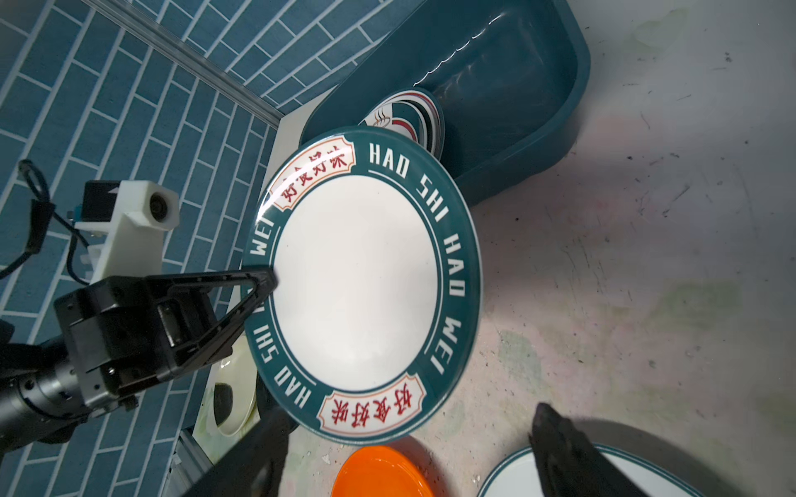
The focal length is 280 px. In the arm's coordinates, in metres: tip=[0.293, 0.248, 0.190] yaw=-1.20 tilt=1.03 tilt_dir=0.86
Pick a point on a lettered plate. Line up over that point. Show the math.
Lettered plate: pixel (360, 334)
Going straight down, the gripper lands at: (539, 398)
Error right in the picture ≈ -0.066 m
Error up in the picture ≈ 0.039 m
Picture right, in the arm's axes = (cos(yaw), sin(yaw)) = (cos(-1.20), sin(-1.20)) = (0.362, -0.932)
Picture up, in the arm's axes = (-sin(yaw), cos(yaw)) = (0.932, 0.362)
Move = error right * picture right + error up * picture up = -0.066 * (0.362, -0.932) + 0.039 * (0.932, 0.362) = (0.012, 0.076) m
Goal = tip + move = (0.293, 0.248) + (0.012, 0.076) = (0.305, 0.324) m
Distance to move = sqrt(0.012^2 + 0.076^2) = 0.077 m
Lined up to begin with (within 0.02 m)? 0.077 >= 0.02, so no
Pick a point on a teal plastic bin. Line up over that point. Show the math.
Teal plastic bin: pixel (498, 57)
Going straight down, the gripper lands at: (539, 398)
Error right in the picture ≈ 0.023 m (measured parallel to the ground, though from here the point appears left of the landing spot)
Error up in the picture ≈ 0.344 m
Picture right, in the arm's axes = (cos(yaw), sin(yaw)) = (cos(-1.20), sin(-1.20)) = (0.362, -0.932)
Picture up, in the arm's axes = (-sin(yaw), cos(yaw)) = (0.932, 0.362)
Move = error right * picture right + error up * picture up = 0.023 * (0.362, -0.932) + 0.344 * (0.932, 0.362) = (0.329, 0.103) m
Goal = tip + move = (0.293, 0.248) + (0.329, 0.103) = (0.622, 0.351) m
Distance to move = sqrt(0.329^2 + 0.103^2) = 0.345 m
Lined up to begin with (within 0.02 m)? 0.345 >= 0.02, so no
